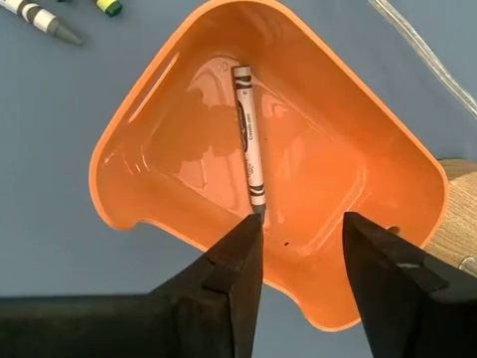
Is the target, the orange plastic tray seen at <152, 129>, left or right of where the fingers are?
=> Easy: left.
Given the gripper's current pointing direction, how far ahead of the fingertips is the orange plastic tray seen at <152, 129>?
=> That'd be 0.068m.
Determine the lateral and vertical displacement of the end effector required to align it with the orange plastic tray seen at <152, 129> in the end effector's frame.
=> Go 0.072m left and 0.021m up.
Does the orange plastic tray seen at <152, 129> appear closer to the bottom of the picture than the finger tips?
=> No.
